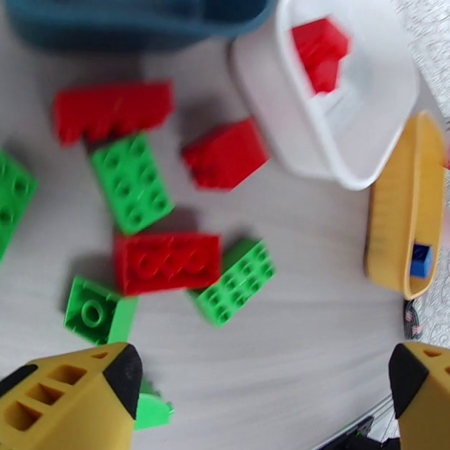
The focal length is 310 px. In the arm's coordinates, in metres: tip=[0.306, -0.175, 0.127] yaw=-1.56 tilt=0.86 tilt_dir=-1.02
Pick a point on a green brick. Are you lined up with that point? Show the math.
Green brick: pixel (125, 167)
Where the gripper would land if it went straight down: (135, 296)
Error right in the picture ≈ -0.002 m
Error up in the picture ≈ 0.070 m
Picture right, in the arm's axes = (cos(yaw), sin(yaw)) = (cos(-1.56), sin(-1.56)) = (0.011, -1.000)
Picture up, in the arm's axes = (-sin(yaw), cos(yaw)) = (1.000, 0.011)
Move = error right × picture right + error up × picture up = -0.002 × (0.011, -1.000) + 0.070 × (1.000, 0.011) = (0.070, 0.003) m
Goal = tip + move = (0.306, -0.175) + (0.070, 0.003) = (0.376, -0.172) m
Length of the move = √(0.070² + 0.003²) = 0.070 m
Lined up (within 0.02 m)? 0.070 ≥ 0.02, so no
